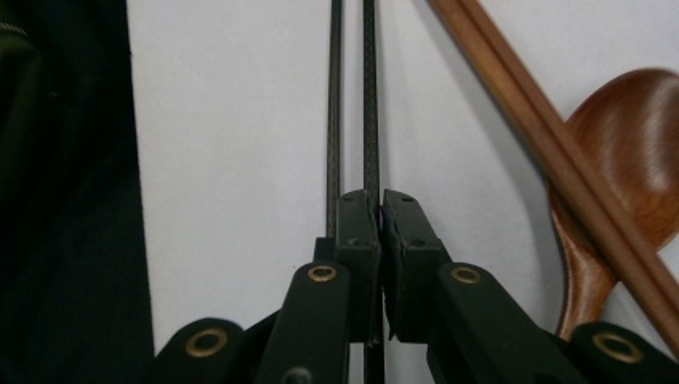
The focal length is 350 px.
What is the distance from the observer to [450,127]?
0.128 m

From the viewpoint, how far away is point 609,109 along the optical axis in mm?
112

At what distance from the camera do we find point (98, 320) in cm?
19.2

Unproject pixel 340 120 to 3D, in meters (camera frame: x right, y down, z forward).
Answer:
(0.000, -0.027, 0.132)

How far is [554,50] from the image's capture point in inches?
5.32

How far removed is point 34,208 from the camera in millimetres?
216

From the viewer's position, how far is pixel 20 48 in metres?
0.215

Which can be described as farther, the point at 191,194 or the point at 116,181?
the point at 116,181

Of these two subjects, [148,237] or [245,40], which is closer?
[148,237]

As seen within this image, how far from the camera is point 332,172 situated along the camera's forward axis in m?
0.126

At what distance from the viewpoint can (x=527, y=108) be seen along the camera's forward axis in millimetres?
116

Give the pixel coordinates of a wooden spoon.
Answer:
(633, 151)

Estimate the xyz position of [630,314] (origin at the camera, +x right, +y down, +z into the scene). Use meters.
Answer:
(0.090, 0.038, 0.106)

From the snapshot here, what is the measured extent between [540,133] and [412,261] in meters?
0.073

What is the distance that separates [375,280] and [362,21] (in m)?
0.114

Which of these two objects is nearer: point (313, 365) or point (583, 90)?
point (313, 365)

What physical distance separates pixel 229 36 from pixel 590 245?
6.04 inches

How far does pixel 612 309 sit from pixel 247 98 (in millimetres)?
145
